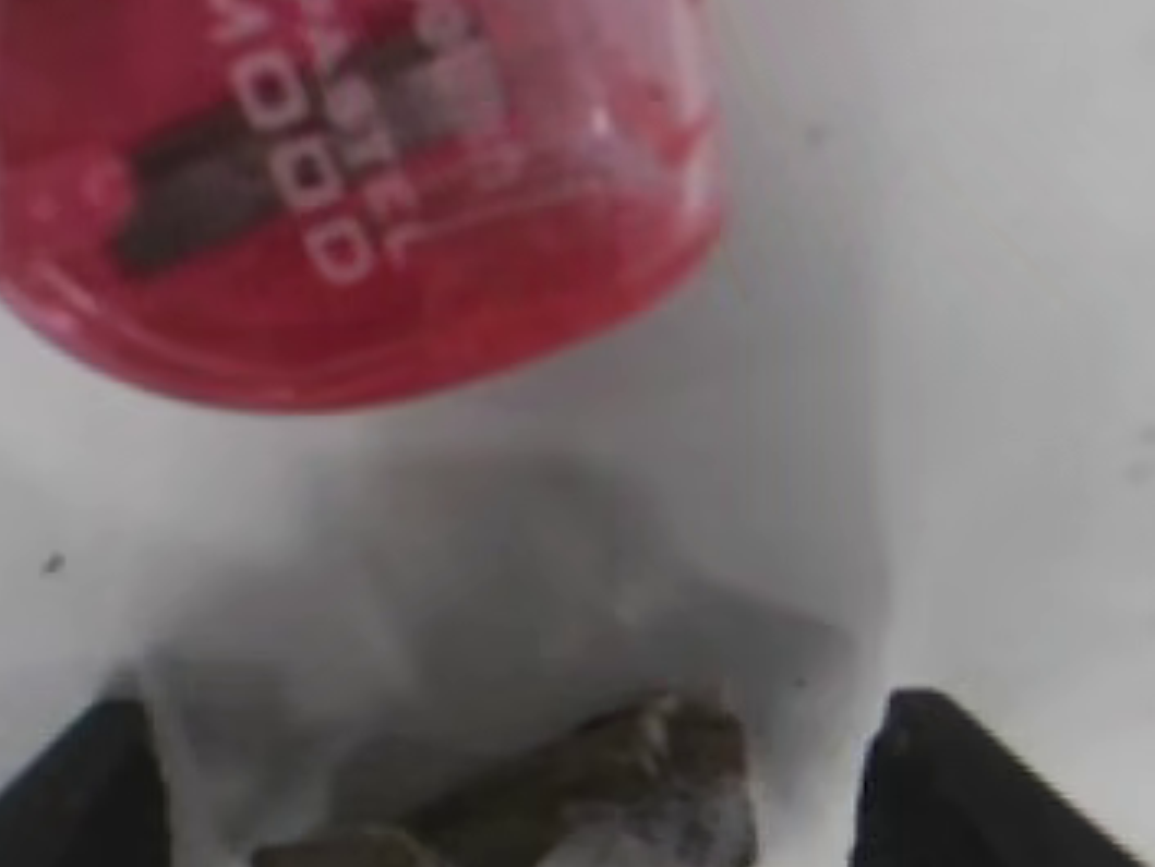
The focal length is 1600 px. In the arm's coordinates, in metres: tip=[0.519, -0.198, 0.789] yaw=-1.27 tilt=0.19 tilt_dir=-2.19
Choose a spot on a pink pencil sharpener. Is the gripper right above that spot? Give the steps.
Pink pencil sharpener: pixel (325, 129)
Going straight down, the gripper lands at: (501, 742)
Error right in the image ≈ -0.011 m
Error up in the image ≈ 0.054 m
Image right, in the arm's axes = (cos(yaw), sin(yaw)) = (cos(-1.27), sin(-1.27)) = (0.296, -0.955)
Image up, in the arm's axes = (-sin(yaw), cos(yaw)) = (0.955, 0.296)
Move = error right × image right + error up × image up = -0.011 × (0.296, -0.955) + 0.054 × (0.955, 0.296) = (0.048, 0.026) m
New position = tip + move = (0.519, -0.198) + (0.048, 0.026) = (0.567, -0.172) m
Distance to move = √(0.048² + 0.026²) = 0.055 m
Lined up (within 0.02 m)? 0.055 ≥ 0.02, so no
